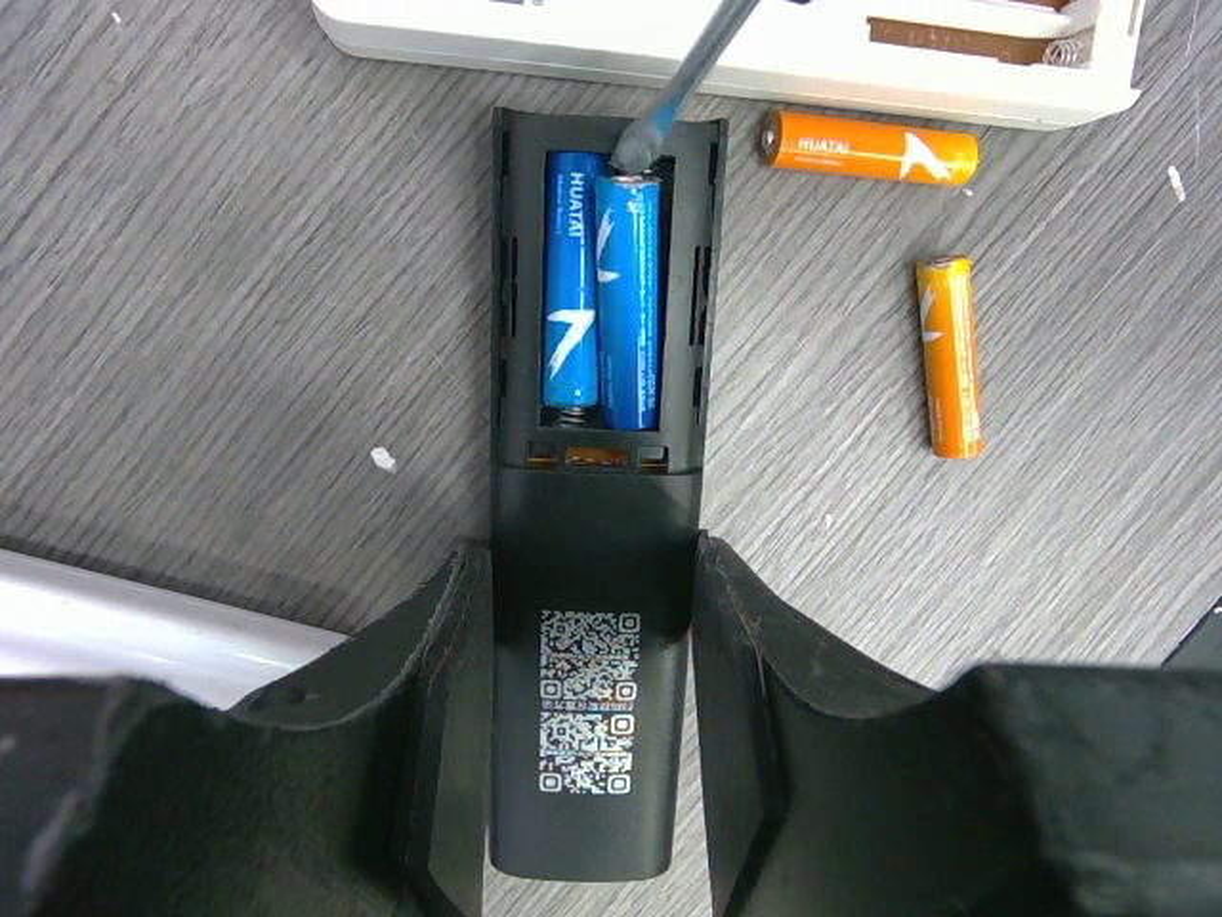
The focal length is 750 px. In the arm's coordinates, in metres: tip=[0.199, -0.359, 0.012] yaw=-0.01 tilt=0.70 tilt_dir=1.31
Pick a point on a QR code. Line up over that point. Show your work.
QR code: pixel (587, 648)
Going straight down, the gripper lands at: (595, 554)
Gap right in the image ≈ -0.004 m
Gap up in the image ≈ -0.015 m
Image right, in the arm's axes = (cos(yaw), sin(yaw)) = (cos(-0.01), sin(-0.01)) = (1.000, -0.010)
Image up, in the arm's axes = (-sin(yaw), cos(yaw)) = (0.010, 1.000)
Move = gap right × image right + gap up × image up = -0.004 × (1.000, -0.010) + (-0.015) × (0.010, 1.000) = (-0.004, -0.015) m
Target = tip + move = (0.199, -0.359) + (-0.004, -0.015) = (0.195, -0.374) m
Length of the move = √((-0.004)² + (-0.015)²) = 0.016 m
Lined up before moving (within 0.02 m)? 0.016 < 0.02, so yes
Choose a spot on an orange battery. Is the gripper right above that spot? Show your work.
Orange battery: pixel (795, 142)
Going straight down, the gripper lands at: (595, 554)
Gap right in the image ≈ 0.038 m
Gap up in the image ≈ 0.078 m
Image right, in the arm's axes = (cos(yaw), sin(yaw)) = (cos(-0.01), sin(-0.01)) = (1.000, -0.010)
Image up, in the arm's axes = (-sin(yaw), cos(yaw)) = (0.010, 1.000)
Move = gap right × image right + gap up × image up = 0.038 × (1.000, -0.010) + 0.078 × (0.010, 1.000) = (0.039, 0.078) m
Target = tip + move = (0.199, -0.359) + (0.039, 0.078) = (0.238, -0.281) m
Length of the move = √(0.039² + 0.078²) = 0.087 m
Lined up (within 0.02 m)? 0.087 ≥ 0.02, so no
